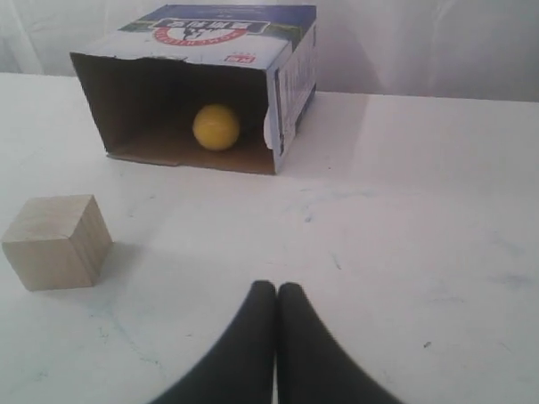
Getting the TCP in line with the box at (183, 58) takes 0.096 m to the left and 0.045 m up.
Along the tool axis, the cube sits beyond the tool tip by 0.235 m.
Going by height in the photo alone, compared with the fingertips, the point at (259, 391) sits lower.
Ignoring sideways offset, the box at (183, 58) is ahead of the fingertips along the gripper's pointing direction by 0.401 m.
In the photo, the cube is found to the left of the gripper.
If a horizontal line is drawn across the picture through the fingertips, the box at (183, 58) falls above it.
